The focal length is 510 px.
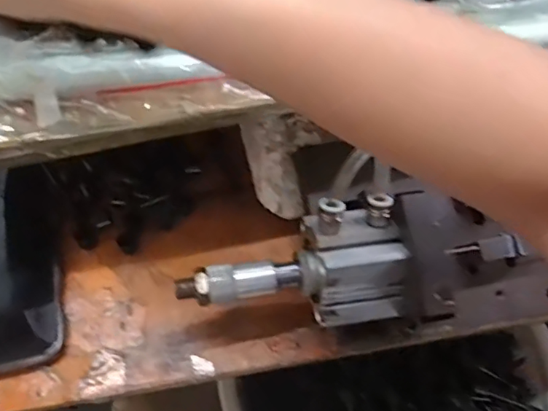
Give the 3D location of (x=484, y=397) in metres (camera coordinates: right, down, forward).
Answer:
(0.195, 0.180, 0.503)

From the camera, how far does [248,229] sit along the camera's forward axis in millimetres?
406

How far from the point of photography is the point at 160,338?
0.359 metres

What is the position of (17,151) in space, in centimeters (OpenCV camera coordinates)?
(-14.1, -3.0, 26.8)

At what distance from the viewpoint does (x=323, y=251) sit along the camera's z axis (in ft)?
1.015

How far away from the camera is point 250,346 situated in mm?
364

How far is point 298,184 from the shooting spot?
1.276 ft

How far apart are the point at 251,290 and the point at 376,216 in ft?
0.288

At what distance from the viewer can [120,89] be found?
27.9 cm

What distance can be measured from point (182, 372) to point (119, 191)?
147 millimetres

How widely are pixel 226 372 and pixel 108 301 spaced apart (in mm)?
99

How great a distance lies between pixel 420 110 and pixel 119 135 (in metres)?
0.168

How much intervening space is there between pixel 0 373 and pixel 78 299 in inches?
2.64

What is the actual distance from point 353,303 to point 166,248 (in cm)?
15.2

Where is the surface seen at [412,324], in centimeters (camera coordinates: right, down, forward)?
(8.7, 7.5, 33.6)

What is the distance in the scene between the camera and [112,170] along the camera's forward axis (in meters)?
0.403

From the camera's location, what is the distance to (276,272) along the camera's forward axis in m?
0.315

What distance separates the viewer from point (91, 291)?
36.6cm
